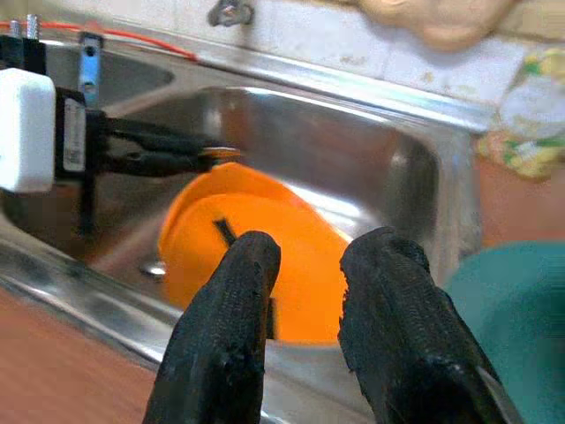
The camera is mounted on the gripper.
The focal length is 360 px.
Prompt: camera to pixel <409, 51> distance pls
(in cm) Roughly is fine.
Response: 49 cm

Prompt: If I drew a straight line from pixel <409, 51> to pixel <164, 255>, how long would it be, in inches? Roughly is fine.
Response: 17 in

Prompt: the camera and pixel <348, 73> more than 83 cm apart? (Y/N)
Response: N

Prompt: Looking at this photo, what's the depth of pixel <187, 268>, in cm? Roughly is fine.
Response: 37 cm

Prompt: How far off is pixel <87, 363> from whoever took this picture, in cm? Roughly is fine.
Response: 16 cm

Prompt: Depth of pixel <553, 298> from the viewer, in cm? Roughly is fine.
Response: 20 cm

